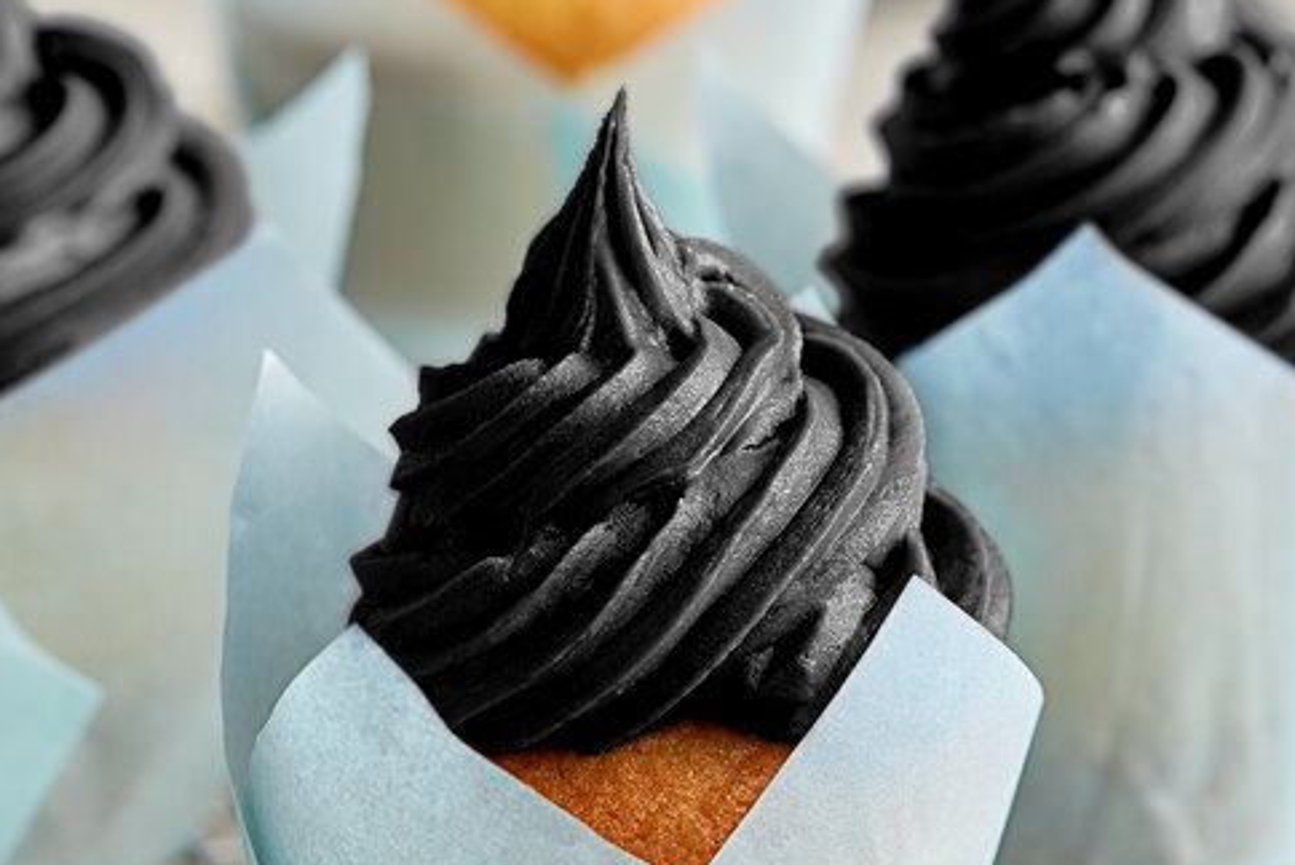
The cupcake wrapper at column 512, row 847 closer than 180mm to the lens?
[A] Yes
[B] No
B
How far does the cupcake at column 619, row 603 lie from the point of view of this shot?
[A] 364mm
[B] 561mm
A
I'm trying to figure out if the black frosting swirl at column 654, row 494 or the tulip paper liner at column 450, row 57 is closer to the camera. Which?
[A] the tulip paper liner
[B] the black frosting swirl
B
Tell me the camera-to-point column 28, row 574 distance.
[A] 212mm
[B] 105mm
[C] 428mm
C
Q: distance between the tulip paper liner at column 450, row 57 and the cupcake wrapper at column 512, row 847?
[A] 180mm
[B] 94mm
A
